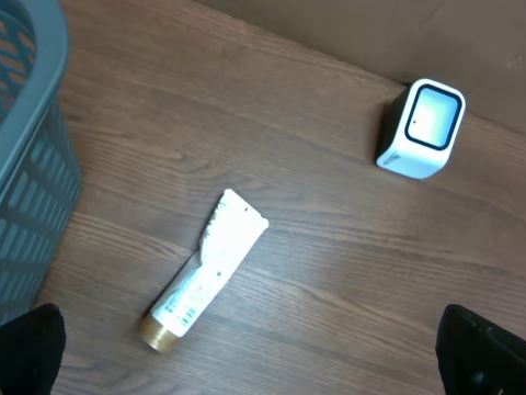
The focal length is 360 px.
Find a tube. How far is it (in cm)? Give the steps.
Pixel: (237, 225)
Edges: (147, 342), (249, 205)
Size in pixels = √((249 - 147)² + (342 - 205)²) = 171 px
Real size ≈ 20.8 cm
Distance from the camera = focal length · real size / size in pixels = 360 · 20.8 / 171 = 43.8 cm
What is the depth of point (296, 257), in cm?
49.8
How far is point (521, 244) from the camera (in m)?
0.574
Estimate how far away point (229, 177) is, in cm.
50.7
